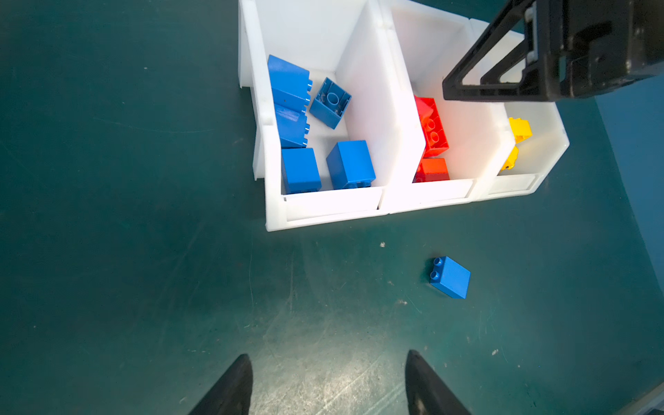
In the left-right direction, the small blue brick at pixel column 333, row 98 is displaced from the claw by 0.8 centimeters to the right.
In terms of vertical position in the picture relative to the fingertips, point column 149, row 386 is further down.
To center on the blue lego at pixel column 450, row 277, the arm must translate right.
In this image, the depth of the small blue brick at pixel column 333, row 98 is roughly 24.4 centimeters.
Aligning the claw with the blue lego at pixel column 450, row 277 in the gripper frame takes 13.8 centimeters to the right and 8.1 centimeters down.
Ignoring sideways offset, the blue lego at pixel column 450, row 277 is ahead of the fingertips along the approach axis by 14.0 centimeters.
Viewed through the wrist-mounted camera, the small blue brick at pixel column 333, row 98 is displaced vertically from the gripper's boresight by 8.4 centimeters up.
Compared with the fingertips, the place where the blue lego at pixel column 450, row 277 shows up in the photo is higher.
